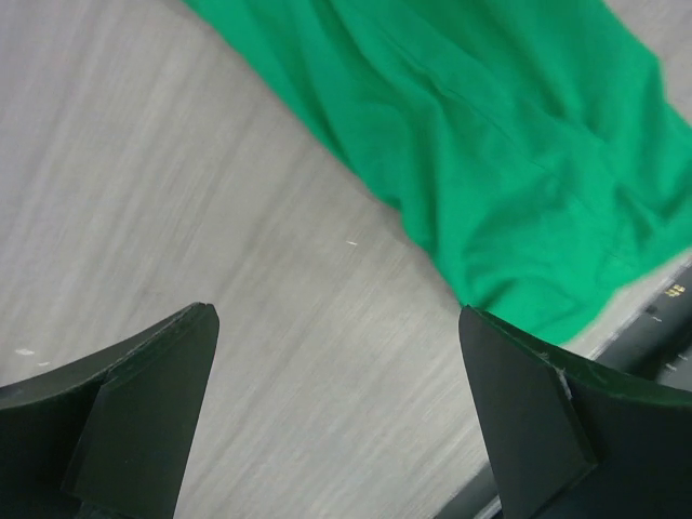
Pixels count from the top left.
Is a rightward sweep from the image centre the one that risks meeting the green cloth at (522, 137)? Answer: yes
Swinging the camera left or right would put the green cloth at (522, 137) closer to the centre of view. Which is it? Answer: right
